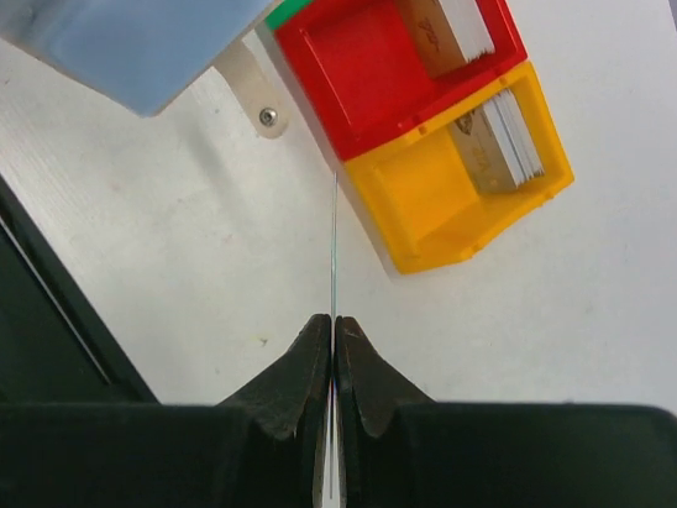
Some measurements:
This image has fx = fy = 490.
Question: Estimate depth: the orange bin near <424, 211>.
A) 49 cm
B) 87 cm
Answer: A)

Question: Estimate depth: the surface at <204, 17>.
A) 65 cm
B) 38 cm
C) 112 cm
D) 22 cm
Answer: D)

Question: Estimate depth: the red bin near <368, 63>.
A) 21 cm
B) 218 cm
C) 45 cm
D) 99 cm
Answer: C)

